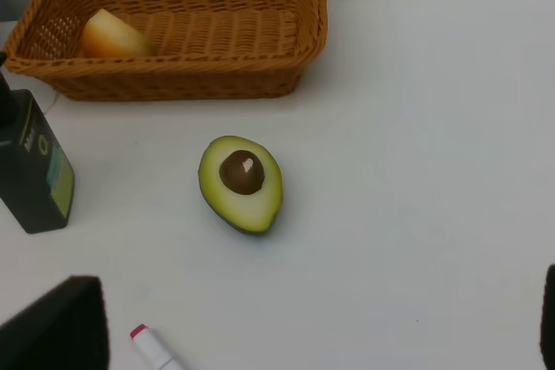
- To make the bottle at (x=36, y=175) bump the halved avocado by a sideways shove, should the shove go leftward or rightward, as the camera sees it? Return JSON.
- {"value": "rightward"}
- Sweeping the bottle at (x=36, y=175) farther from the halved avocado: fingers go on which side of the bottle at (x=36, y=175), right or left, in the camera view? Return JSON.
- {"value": "right"}
